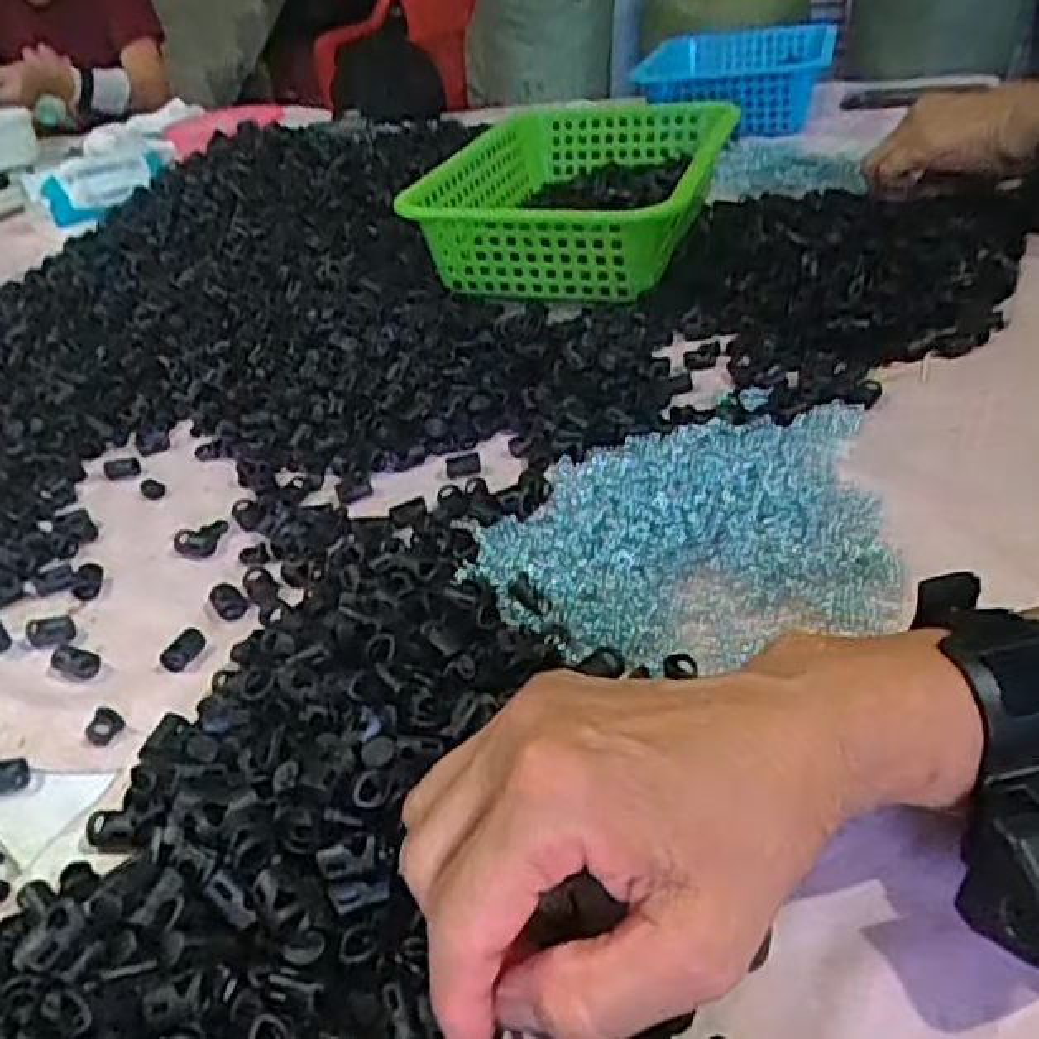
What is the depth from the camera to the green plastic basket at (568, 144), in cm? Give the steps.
Edge pixels: (393, 201), (703, 201)
Physical size parallel to the image plane ≈ 26.2 cm
Apparent size = 703 - 393 = 310 px
Focal length ≈ 940 px
Distance from the camera = focal length × physical size / apparent size = 940 × 26.2 / 310 = 79.4 cm
